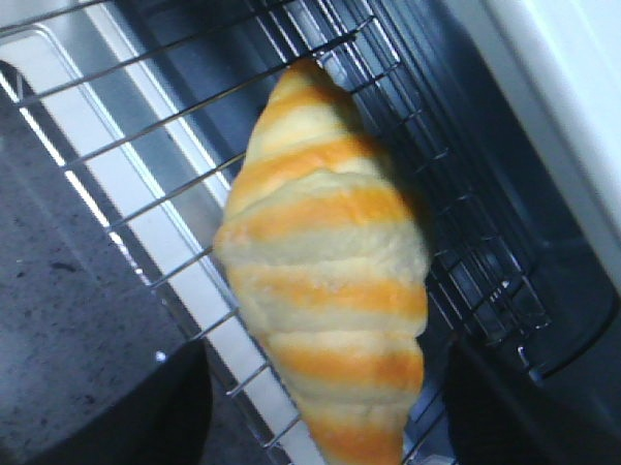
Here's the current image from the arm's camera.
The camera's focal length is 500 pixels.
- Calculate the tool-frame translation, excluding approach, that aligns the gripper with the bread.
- 0.4 centimeters to the left, then 1.7 centimeters up
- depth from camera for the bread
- 14.6 centimeters
